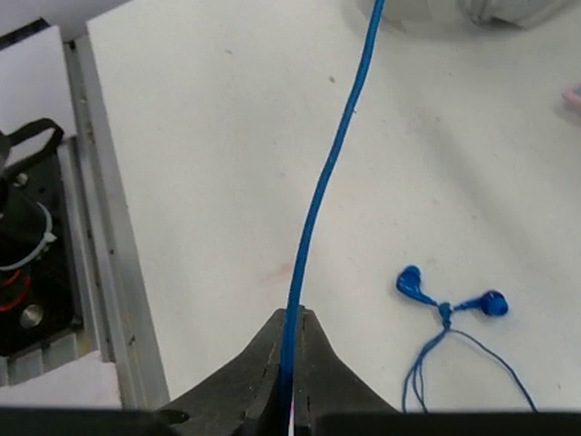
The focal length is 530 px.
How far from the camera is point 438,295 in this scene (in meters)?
0.343

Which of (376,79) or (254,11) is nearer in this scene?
(376,79)

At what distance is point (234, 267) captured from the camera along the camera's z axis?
399 millimetres

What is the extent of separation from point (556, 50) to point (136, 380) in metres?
0.415

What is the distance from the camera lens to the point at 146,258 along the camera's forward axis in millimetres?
426

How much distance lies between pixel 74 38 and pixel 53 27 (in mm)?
24

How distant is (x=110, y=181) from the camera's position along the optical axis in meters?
0.499

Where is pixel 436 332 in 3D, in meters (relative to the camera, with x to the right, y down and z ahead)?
(0.095, 0.074, 0.331)

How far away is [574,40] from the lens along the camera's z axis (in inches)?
16.69

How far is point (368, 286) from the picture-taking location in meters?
0.361

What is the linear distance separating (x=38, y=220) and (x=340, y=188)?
24.7 centimetres

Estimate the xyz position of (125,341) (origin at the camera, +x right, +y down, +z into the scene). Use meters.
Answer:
(-0.126, 0.095, 0.402)

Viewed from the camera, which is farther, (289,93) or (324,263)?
(289,93)

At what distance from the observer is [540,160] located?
0.376 metres

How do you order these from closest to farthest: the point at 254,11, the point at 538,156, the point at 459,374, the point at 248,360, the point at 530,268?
the point at 248,360 → the point at 459,374 → the point at 530,268 → the point at 538,156 → the point at 254,11

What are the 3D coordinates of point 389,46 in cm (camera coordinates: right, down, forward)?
(8.9, -15.2, 47.6)

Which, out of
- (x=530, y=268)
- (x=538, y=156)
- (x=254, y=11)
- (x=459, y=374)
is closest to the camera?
(x=459, y=374)

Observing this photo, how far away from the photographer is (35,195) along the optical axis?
0.488 metres

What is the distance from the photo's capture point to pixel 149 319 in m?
0.401

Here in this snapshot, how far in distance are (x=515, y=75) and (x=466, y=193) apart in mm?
118

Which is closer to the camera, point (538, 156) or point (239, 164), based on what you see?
point (538, 156)

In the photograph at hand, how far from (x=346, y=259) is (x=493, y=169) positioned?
4.97 inches

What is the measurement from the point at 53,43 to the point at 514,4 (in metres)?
0.487
